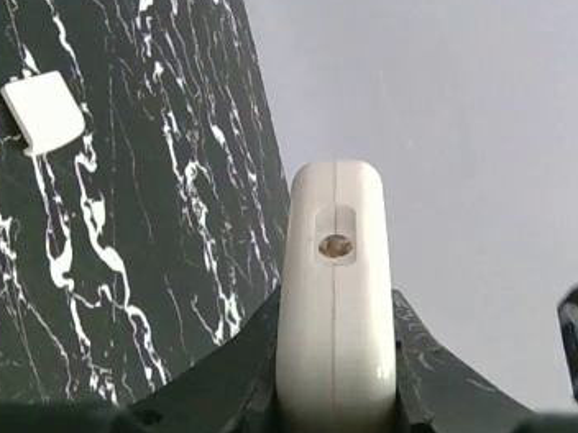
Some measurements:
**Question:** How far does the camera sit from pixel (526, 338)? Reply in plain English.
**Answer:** Pixel (526, 338) sits about 0.776 meters away.

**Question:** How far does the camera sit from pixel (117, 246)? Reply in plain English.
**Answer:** Pixel (117, 246) sits about 0.377 meters away.

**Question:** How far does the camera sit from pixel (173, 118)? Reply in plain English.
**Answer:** Pixel (173, 118) sits about 0.482 meters away.

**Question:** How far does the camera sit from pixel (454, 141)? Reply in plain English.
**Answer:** Pixel (454, 141) sits about 0.753 meters away.

